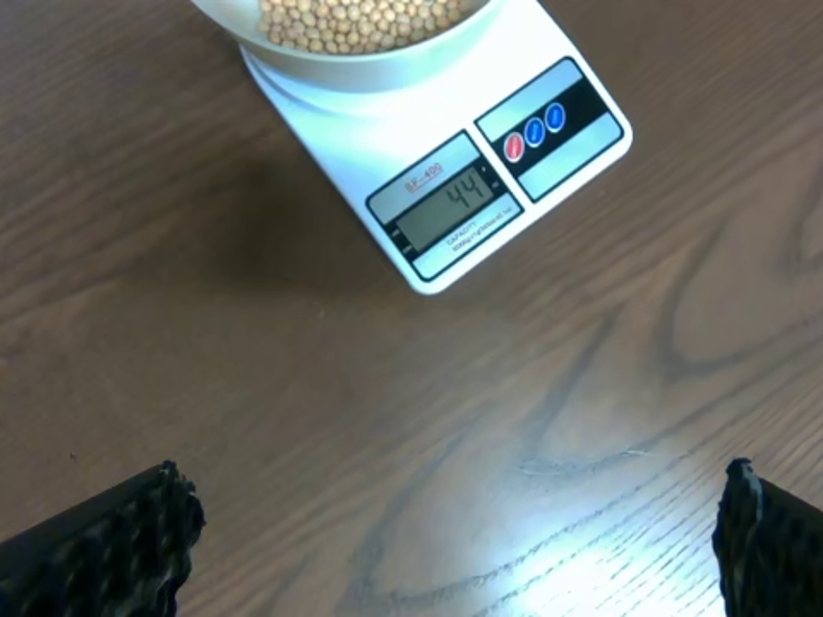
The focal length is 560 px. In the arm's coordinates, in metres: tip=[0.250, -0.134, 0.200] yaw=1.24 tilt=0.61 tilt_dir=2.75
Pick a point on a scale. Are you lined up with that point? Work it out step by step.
Scale: pixel (455, 155)
Going straight down, the gripper lands at: (444, 430)
Offset right in the image ≈ 0.004 m
Offset up in the image ≈ 0.146 m
Image right, in the arm's axes = (cos(yaw), sin(yaw)) = (cos(1.24), sin(1.24)) = (0.325, 0.946)
Image up, in the arm's axes = (-sin(yaw), cos(yaw)) = (-0.946, 0.325)
Move = offset right · image right + offset up · image up = 0.004 · (0.325, 0.946) + 0.146 · (-0.946, 0.325) = (-0.137, 0.051) m
Target = tip + move = (0.250, -0.134) + (-0.137, 0.051) = (0.113, -0.083) m
Length of the move = √((-0.137)² + 0.051²) = 0.146 m
Lined up (within 0.02 m)? 0.146 ≥ 0.02, so no
